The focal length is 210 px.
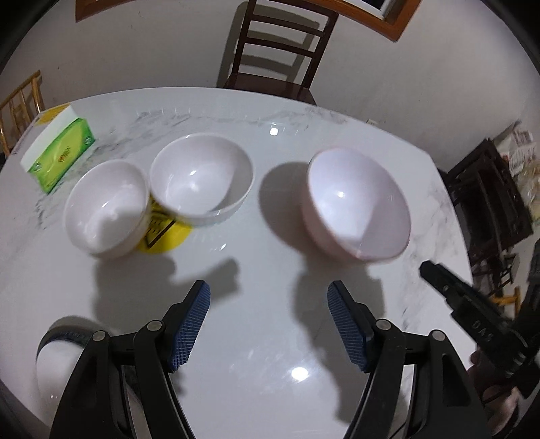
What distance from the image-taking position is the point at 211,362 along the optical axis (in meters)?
0.19

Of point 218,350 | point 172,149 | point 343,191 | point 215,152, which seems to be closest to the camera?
point 218,350

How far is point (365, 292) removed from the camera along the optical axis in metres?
0.27

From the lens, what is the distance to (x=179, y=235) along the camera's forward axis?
0.23m

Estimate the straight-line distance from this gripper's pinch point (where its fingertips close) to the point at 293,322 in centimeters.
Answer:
12.7

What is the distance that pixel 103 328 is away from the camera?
0.542ft

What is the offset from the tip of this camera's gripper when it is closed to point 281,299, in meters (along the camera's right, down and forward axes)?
(0.015, 0.048, 0.106)

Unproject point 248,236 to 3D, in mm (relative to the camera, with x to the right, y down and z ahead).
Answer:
(-26, 8, 261)

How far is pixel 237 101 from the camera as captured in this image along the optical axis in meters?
0.38

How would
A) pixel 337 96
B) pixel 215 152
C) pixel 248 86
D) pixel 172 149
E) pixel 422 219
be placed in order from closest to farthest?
1. pixel 172 149
2. pixel 215 152
3. pixel 422 219
4. pixel 248 86
5. pixel 337 96

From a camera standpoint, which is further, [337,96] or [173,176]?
[337,96]

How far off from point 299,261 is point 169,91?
0.46 meters

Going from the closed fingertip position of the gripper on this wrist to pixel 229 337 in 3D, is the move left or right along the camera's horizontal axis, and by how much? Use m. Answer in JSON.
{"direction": "left", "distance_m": 0.044}

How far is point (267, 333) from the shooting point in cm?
21.7

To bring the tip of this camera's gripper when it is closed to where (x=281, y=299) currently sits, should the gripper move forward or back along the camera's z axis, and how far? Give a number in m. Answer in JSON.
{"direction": "forward", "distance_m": 0.107}

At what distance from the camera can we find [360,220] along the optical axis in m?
0.30

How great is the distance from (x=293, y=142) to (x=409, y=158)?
376 millimetres

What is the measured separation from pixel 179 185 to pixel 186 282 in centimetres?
12.5

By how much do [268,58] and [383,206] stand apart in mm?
956

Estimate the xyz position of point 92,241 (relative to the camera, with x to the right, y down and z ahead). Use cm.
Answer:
(-23.4, 1.6, 20.1)

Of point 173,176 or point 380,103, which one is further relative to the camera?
point 380,103

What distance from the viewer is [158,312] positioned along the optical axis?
0.20m

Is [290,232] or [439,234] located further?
[439,234]

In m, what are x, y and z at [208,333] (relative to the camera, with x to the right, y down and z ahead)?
(-0.066, 0.113, 0.202)

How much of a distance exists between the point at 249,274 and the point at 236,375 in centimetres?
12.2

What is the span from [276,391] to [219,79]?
46.91 inches

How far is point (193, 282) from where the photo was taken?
8.69 inches
